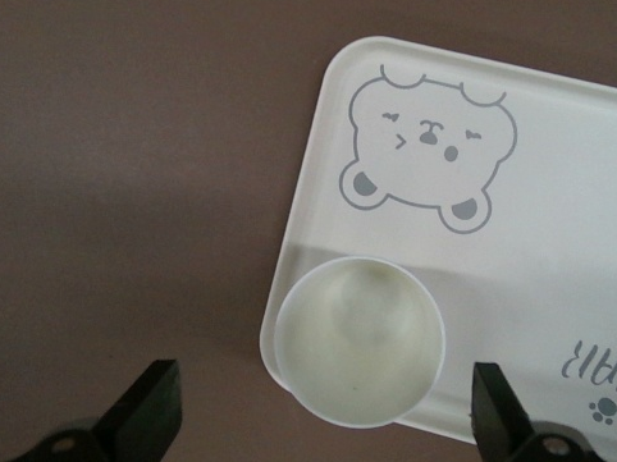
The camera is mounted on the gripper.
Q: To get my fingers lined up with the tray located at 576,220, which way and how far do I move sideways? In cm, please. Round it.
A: right: 14 centimeters
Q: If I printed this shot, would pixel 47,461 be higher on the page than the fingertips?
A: no
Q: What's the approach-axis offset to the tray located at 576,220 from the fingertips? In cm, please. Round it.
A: 14 centimeters
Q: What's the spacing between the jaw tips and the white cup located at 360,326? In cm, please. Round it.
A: 14 centimeters
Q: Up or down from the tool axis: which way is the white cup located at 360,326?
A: down
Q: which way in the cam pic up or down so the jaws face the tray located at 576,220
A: up
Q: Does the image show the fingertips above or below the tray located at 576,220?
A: below
